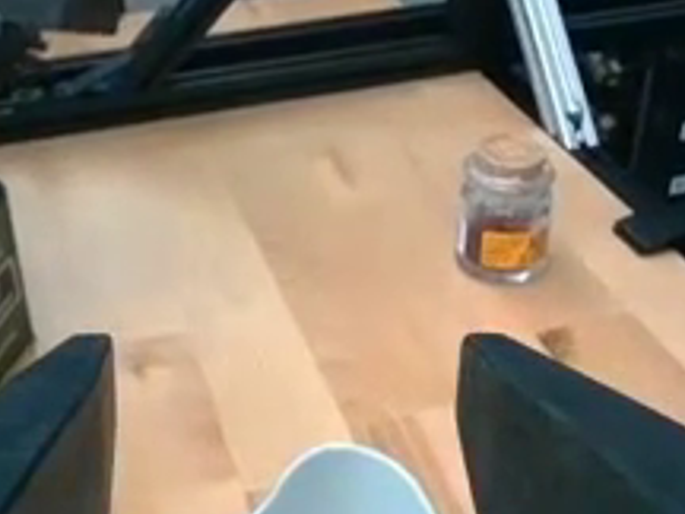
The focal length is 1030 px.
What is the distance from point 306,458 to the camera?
28.4 centimetres

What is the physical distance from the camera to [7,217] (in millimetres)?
404

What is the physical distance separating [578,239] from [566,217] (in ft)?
0.07

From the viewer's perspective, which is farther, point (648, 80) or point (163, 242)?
point (648, 80)

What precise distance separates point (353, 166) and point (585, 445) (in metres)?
0.49

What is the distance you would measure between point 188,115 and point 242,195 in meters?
0.10

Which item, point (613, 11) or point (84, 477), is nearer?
point (84, 477)

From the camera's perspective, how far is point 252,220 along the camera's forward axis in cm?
52.7

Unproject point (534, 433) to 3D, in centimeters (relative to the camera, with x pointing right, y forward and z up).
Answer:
(1.6, 9.1, -1.5)

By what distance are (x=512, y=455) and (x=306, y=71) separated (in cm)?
56.3

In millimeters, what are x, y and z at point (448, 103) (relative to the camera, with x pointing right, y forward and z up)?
(62, 635, 93)

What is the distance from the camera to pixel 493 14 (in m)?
0.65

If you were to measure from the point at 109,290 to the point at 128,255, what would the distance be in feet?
0.09

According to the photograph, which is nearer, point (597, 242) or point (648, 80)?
point (597, 242)

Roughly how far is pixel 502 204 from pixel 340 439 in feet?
0.44

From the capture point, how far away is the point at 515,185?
46.0 cm

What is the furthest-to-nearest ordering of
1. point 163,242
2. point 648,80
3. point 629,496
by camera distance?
point 648,80 → point 163,242 → point 629,496

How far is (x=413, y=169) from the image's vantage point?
0.57 metres

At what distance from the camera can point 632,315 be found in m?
0.47

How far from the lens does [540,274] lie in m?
0.49

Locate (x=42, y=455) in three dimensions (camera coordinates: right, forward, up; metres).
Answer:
(-0.022, 0.074, -0.015)

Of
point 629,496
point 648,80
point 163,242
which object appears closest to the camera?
point 629,496

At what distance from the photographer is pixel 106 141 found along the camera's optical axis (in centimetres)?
59.3
